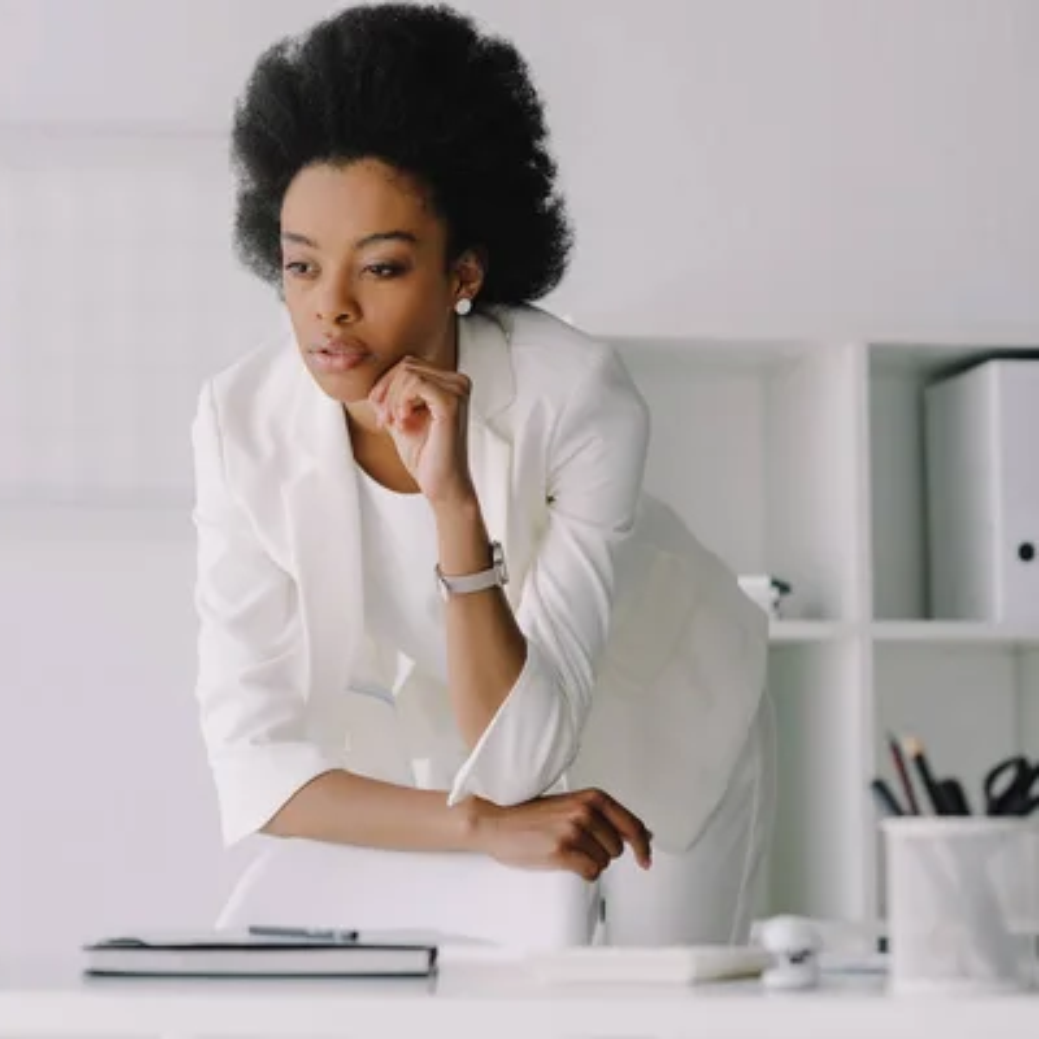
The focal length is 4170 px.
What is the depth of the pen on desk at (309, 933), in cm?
248.9
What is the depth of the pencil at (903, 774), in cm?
241.1
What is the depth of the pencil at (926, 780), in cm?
238.7
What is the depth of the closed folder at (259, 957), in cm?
241.2
